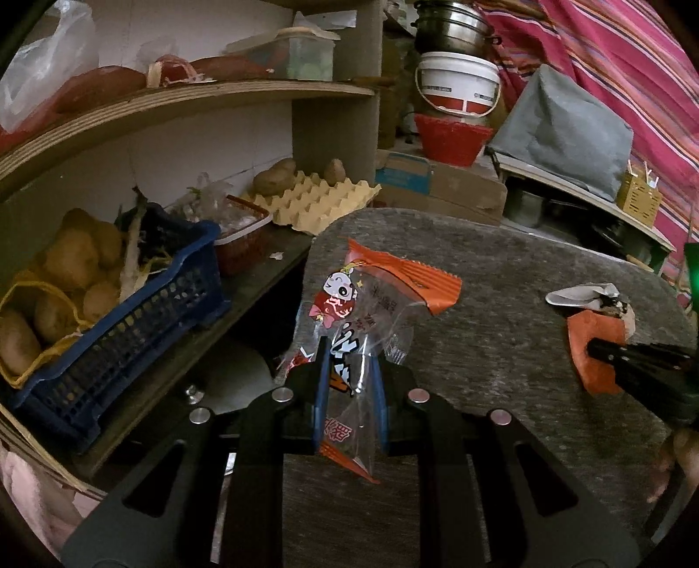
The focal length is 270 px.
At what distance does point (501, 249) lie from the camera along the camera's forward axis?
0.321 metres

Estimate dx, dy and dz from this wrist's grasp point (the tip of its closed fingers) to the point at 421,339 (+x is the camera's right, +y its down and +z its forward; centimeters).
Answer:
(6.0, 1.5, 8.4)

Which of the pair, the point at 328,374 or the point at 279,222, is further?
the point at 279,222

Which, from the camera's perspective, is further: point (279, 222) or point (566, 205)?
point (566, 205)

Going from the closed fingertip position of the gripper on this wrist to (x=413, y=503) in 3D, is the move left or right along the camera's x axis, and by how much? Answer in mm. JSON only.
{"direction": "right", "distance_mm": 37}

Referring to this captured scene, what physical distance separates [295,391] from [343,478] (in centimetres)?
9.4

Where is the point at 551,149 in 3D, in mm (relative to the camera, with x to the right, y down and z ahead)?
(661, -424, 619)

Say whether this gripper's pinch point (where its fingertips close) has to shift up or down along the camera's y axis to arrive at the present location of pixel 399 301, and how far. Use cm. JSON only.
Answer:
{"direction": "up", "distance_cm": 2.5}

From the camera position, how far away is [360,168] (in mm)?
690

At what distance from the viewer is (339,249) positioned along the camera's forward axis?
33.2cm

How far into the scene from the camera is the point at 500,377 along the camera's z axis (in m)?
0.182

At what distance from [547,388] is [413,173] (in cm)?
61.6

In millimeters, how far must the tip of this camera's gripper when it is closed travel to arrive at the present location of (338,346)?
22

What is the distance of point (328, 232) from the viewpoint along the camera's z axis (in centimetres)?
39.2

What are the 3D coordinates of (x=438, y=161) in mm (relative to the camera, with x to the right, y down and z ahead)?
(247, -326, 671)

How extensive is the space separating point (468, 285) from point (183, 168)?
0.550 m

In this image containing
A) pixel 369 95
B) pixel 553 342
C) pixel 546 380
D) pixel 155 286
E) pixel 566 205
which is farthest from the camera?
pixel 566 205

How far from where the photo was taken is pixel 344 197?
0.629 metres

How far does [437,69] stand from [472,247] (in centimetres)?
74.6

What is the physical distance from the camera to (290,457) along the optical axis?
137mm

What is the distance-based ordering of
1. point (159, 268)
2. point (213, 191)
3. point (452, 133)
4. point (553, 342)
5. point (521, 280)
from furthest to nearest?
1. point (452, 133)
2. point (213, 191)
3. point (521, 280)
4. point (159, 268)
5. point (553, 342)

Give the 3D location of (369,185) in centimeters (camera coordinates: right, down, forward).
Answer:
(5.6, -25.4, 70.6)

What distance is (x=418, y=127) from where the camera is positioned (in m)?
0.653

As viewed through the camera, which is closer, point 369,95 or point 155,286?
point 155,286

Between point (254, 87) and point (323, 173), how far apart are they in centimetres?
50.1

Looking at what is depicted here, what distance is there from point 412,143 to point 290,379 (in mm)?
979

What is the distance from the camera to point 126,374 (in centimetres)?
21.5
